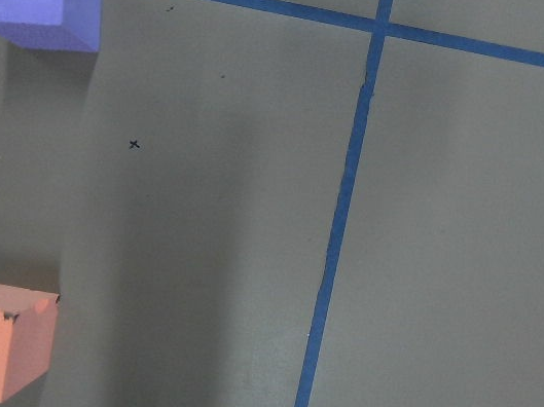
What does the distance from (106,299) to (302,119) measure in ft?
0.668

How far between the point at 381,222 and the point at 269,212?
85 millimetres

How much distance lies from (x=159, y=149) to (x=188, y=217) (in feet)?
0.184

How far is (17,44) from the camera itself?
0.357 metres

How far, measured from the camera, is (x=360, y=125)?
35.9cm

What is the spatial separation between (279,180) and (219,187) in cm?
4.6

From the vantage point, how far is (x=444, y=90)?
1.169 feet

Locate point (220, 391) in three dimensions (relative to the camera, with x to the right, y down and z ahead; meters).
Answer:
(-0.039, 0.144, 0.368)

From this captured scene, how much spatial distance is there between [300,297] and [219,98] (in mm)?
164

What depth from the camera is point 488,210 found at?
1.174ft

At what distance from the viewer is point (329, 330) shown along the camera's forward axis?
364 mm

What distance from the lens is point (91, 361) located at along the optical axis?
14.57 inches

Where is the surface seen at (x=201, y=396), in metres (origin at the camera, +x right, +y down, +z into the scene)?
(-0.054, 0.148, 0.368)

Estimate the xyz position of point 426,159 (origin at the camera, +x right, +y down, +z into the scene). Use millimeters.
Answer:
(117, -33, 358)

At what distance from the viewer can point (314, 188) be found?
361 millimetres

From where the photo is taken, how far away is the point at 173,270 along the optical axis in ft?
1.201

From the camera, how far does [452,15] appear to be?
354 mm

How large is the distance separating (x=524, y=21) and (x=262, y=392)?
0.346 metres
